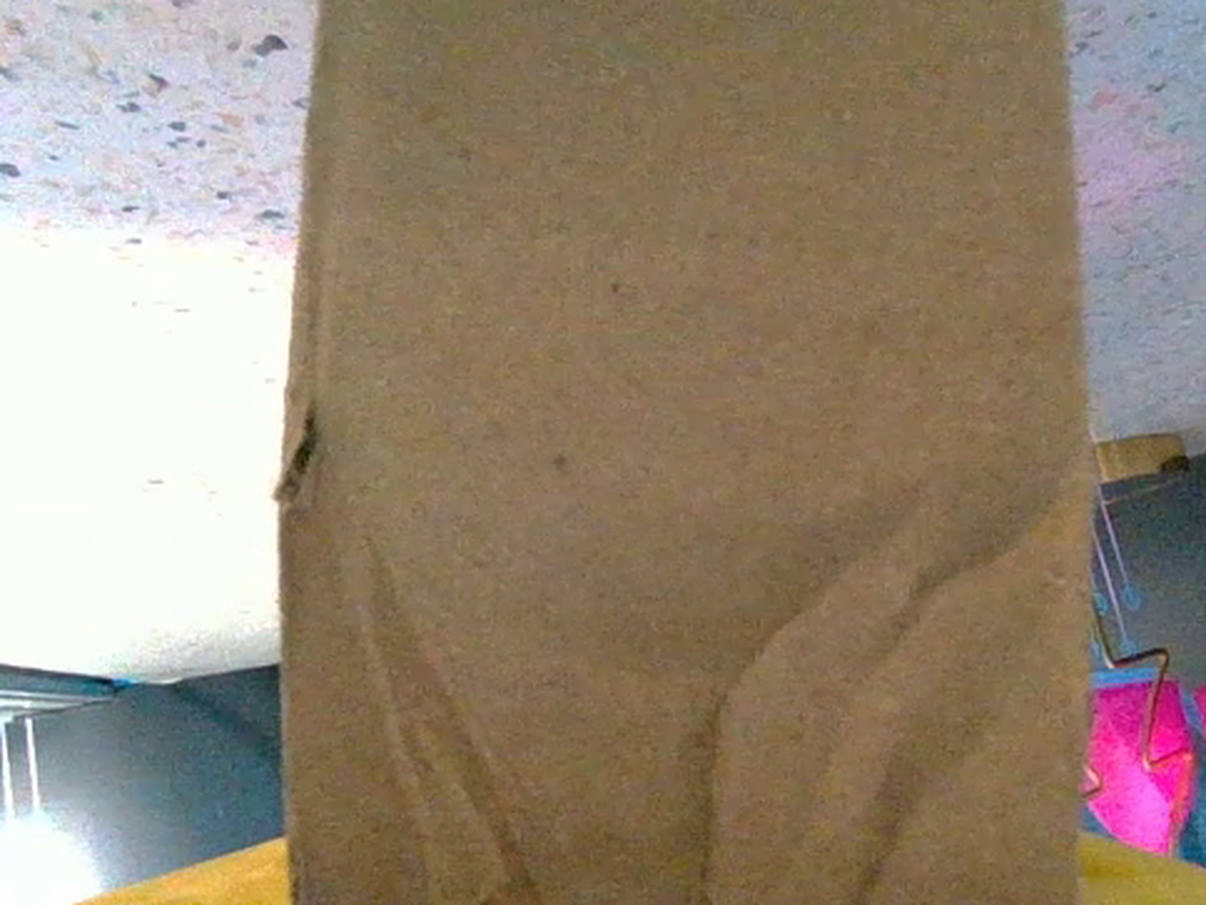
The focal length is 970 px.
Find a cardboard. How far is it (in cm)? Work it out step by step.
Location: (681, 492)
Endpoints: (282, 503), (1085, 503)
Size in pixels = 1085 - 282 = 803 px
Actual size: about 5.0 cm
Distance = focal length * actual size / size in pixels = 970 * 5.0 / 803 = 6.0 cm
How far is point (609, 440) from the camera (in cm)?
6.0
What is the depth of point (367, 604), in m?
0.061
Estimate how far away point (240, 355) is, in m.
0.167
